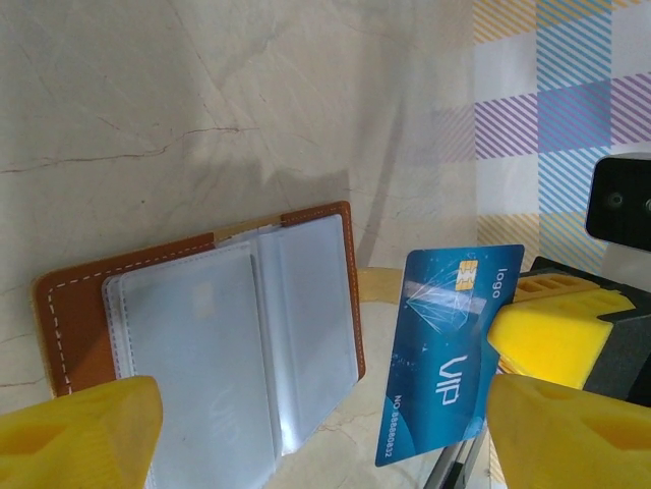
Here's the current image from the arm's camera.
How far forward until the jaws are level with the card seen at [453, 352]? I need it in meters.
0.044

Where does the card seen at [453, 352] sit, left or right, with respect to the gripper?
right

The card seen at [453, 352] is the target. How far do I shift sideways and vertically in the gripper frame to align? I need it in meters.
0.047 to the right, then 0.025 down

